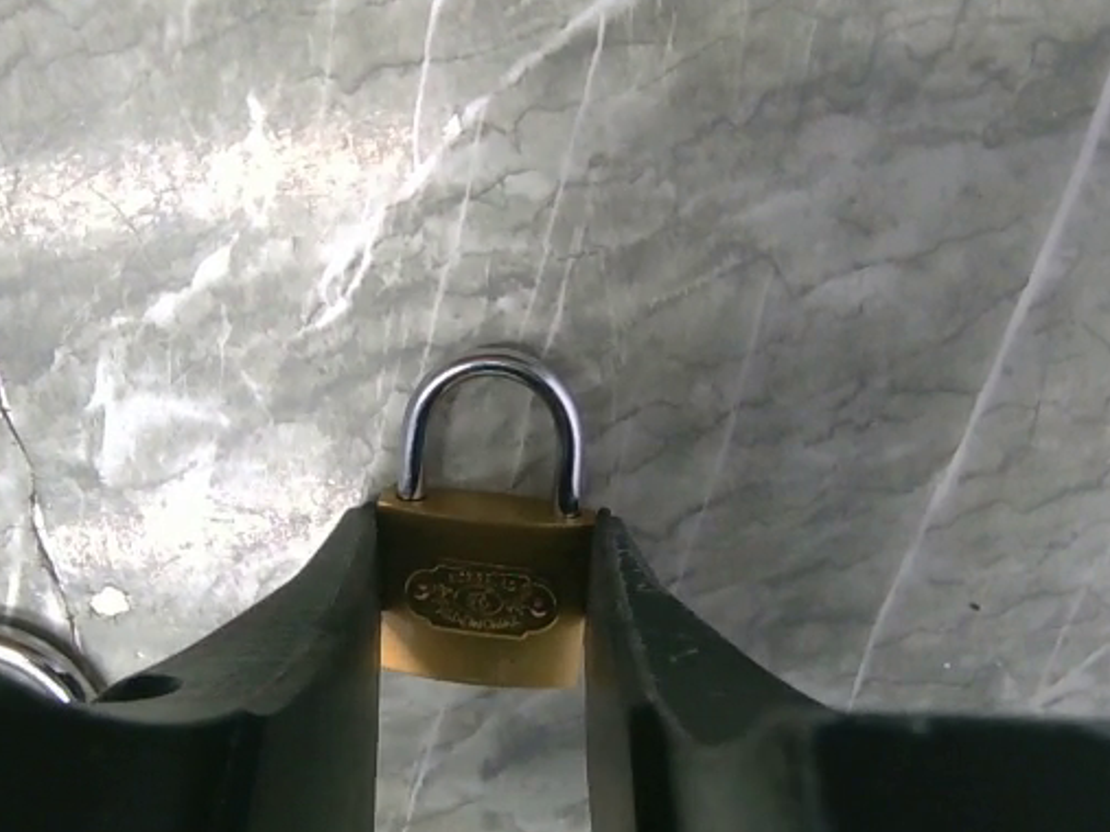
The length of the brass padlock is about 2.3 inches.
